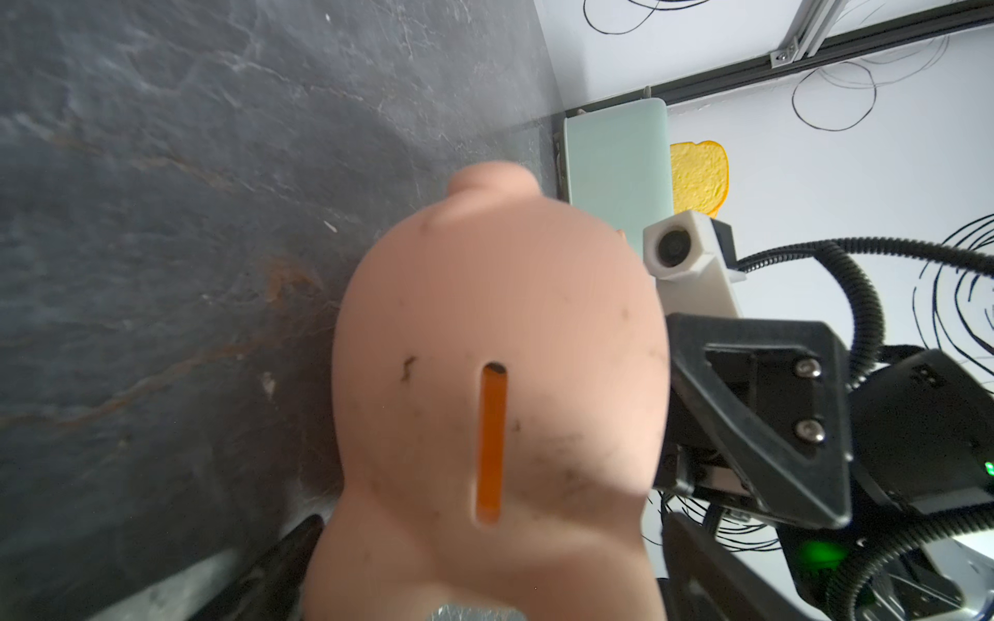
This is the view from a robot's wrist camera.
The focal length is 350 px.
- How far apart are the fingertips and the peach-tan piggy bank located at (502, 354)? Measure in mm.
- 49 mm
